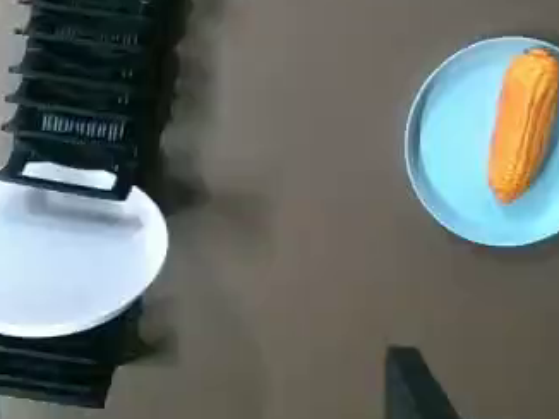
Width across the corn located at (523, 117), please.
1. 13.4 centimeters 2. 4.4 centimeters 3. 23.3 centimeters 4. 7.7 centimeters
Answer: 2.
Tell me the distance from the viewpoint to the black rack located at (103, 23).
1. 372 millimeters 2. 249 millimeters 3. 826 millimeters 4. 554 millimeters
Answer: 4.
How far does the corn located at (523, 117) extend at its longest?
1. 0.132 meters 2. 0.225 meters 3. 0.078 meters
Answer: 1.
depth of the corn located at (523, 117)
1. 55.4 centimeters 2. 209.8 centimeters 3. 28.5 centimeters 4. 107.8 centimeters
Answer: 1.
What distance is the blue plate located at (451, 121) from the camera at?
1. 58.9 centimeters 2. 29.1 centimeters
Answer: 1.
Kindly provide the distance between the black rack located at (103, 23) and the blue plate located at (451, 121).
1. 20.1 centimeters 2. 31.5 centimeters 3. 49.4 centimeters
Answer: 2.
